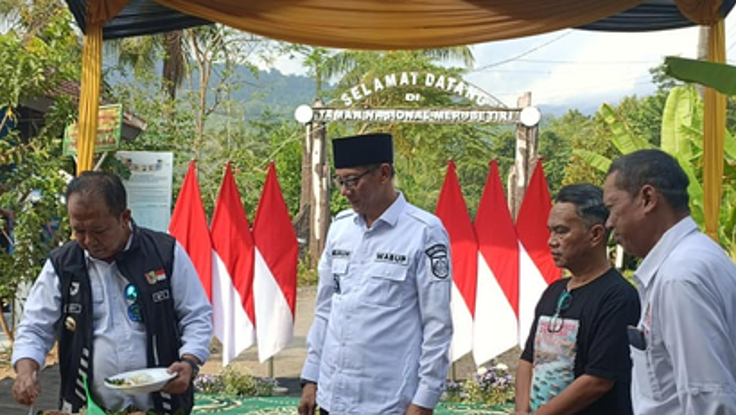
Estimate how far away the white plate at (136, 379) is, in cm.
341.0
